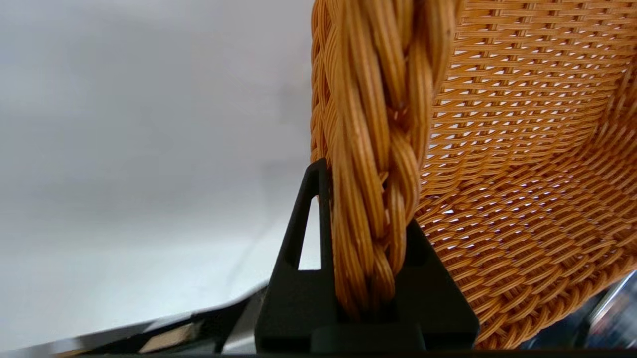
camera to the spot at (x=0, y=110) distance pls
[A] 12.0 inches [B] 6.3 inches [C] 22.7 inches
Answer: [B]
Where along the depth axis is the spot at (x=107, y=269), counting from the camera?
[A] 5.7 inches [B] 9.0 inches
Answer: [B]
Where along the depth axis is the spot at (x=66, y=94), counting from the camera?
[A] 3.2 inches [B] 6.8 inches [C] 30.0 inches [D] 14.2 inches
Answer: [B]
Could you tell me how far apart the spot at (x=291, y=206) and the spot at (x=75, y=85) really are?
[A] 7.2 inches [B] 3.4 inches
Answer: [A]
Is it the spot at (x=230, y=184) or the spot at (x=194, y=82) that's farther from the camera?
[A] the spot at (x=194, y=82) [B] the spot at (x=230, y=184)
Answer: [B]
Tell me the distance from the viewpoint to the spot at (x=291, y=206).
[A] 11.9 inches [B] 7.1 inches [C] 19.9 inches [D] 4.3 inches
Answer: [A]
Estimate how far from the lens the spot at (x=75, y=85) is.
[A] 3.1 inches [B] 4.6 inches [C] 2.1 inches [D] 6.8 inches
Answer: [D]
If I drew a straight line from the spot at (x=194, y=82) to the spot at (x=230, y=184), how long would it be?
[A] 14.6 inches [B] 1.5 inches [C] 3.2 inches [D] 6.9 inches
Answer: [C]
